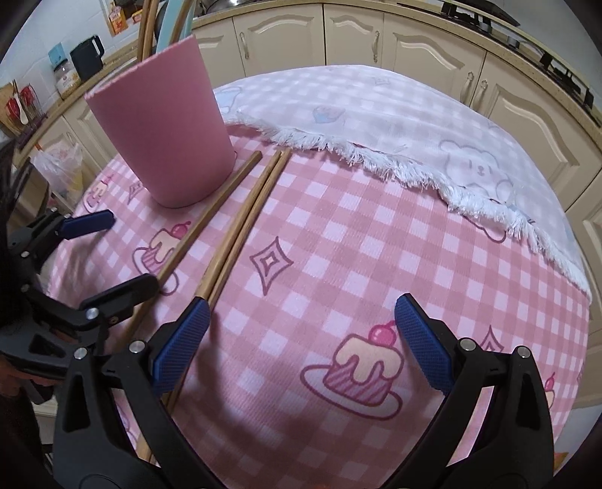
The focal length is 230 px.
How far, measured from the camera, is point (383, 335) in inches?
4.14

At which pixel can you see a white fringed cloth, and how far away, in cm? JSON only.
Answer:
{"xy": [395, 124], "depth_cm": 18.1}

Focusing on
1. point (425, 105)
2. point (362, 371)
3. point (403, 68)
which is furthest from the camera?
point (403, 68)

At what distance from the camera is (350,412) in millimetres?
87

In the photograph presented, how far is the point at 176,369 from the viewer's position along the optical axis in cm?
6.8

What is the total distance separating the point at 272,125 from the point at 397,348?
18.1cm

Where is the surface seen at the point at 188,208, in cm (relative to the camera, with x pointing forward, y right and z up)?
(15.7, -8.5, 1.7)

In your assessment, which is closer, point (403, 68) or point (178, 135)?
point (178, 135)

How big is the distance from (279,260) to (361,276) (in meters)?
0.05

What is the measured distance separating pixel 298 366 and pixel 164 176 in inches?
5.49

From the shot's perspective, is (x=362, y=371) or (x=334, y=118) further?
(x=334, y=118)

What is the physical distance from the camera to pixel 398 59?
0.60 m

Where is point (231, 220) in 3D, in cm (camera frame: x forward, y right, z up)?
(14.7, -4.7, 0.7)

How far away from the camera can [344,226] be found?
13.8 centimetres

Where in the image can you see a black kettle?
[87,56]

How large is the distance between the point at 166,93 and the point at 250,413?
0.17 metres

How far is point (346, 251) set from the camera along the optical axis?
0.13 meters

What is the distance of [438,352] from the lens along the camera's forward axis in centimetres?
6.5

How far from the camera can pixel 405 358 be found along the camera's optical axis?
0.320ft
